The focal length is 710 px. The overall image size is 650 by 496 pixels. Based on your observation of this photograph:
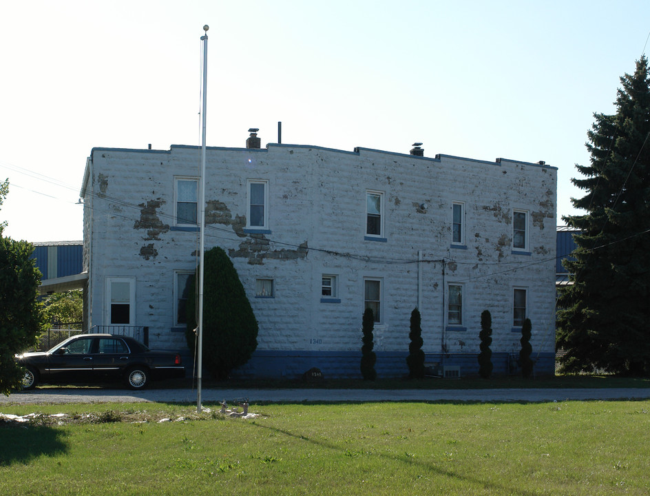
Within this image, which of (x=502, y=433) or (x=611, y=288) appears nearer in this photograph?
(x=502, y=433)

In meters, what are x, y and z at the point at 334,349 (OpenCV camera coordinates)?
(0.34, 3.49, 24.50)

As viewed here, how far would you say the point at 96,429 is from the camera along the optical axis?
11062mm

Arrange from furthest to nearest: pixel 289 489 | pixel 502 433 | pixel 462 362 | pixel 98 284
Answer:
1. pixel 462 362
2. pixel 98 284
3. pixel 502 433
4. pixel 289 489

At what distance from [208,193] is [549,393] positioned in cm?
1240

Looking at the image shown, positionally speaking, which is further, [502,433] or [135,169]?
[135,169]

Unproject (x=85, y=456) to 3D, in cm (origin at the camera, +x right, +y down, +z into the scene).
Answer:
(-305, 265, 908)

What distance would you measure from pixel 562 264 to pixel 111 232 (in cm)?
1855

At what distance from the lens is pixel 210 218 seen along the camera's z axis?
23547 millimetres

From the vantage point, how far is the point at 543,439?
1092cm

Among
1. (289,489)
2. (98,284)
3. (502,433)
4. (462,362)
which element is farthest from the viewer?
(462,362)

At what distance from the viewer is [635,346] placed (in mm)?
27906

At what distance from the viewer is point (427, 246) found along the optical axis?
26625mm

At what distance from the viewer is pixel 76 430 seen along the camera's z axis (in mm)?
11055

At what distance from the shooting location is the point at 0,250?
12219 mm

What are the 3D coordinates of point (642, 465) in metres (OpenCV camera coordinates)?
(4.08, 2.80, 9.19)

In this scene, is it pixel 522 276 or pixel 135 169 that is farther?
pixel 522 276

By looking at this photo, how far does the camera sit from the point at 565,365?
101ft

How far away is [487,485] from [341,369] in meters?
16.6

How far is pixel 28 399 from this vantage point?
53.5 ft

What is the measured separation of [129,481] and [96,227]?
639 inches

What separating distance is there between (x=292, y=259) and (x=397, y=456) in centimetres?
1511

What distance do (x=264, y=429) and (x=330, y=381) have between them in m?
11.9
